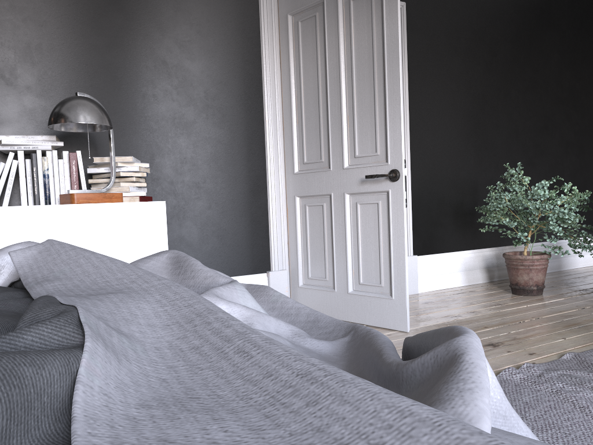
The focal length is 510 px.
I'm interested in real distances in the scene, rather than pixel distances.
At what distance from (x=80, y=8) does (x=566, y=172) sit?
4.96m

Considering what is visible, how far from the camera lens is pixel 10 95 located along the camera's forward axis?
3043mm

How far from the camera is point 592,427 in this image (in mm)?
1812

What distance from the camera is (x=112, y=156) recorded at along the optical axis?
285 cm

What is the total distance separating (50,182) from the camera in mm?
2864

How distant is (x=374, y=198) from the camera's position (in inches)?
132

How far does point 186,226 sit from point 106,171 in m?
0.74

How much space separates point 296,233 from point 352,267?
0.56m

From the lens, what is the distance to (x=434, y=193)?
15.3ft

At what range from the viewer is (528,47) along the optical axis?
5229 mm

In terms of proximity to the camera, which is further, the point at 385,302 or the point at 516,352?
the point at 385,302

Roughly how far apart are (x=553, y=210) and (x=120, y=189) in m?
3.20

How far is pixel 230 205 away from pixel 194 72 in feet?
3.13

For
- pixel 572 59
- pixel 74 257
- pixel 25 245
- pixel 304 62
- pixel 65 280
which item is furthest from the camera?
pixel 572 59

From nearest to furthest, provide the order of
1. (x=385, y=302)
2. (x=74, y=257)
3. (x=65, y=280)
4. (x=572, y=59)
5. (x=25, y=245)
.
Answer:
(x=65, y=280)
(x=74, y=257)
(x=25, y=245)
(x=385, y=302)
(x=572, y=59)

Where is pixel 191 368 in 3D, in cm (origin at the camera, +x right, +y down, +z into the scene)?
(-10, 13, 49)

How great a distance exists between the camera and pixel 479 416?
34 cm

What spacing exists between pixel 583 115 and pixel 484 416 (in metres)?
6.33

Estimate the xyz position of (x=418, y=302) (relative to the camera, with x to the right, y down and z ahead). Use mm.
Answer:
(987, 566, 4156)

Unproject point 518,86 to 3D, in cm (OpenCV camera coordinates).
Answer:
(224, -148, 517)

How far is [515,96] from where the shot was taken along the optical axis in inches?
203

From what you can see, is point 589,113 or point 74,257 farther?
point 589,113

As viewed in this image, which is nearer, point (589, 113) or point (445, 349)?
point (445, 349)
